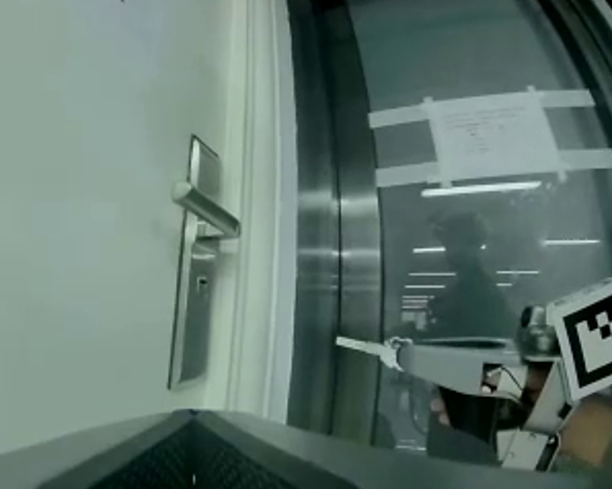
The point at column 352, row 292 is it farther from camera than the point at column 101, row 21?
Options: Yes | No
Yes

Camera-to-point at column 413, row 348 range?
Options: 21 inches | 5 inches | 10 inches | 42 inches
10 inches

Does the camera see the point at column 249, row 393 from a shorter distance than the point at column 288, row 418?
Options: No | Yes
Yes

How far does the point at column 3, row 442 lie from the point of view of this shot?
Options: 5 inches | 2 inches
5 inches

From the camera, how far is the point at column 50, row 311?
Options: 7 inches | 15 inches
7 inches

